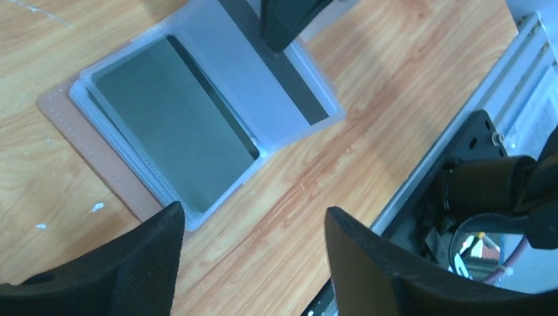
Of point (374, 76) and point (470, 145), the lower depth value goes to point (374, 76).
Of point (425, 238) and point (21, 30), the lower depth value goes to point (21, 30).
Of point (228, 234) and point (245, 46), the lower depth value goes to point (245, 46).
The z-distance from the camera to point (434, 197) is 32.3 centimetres.
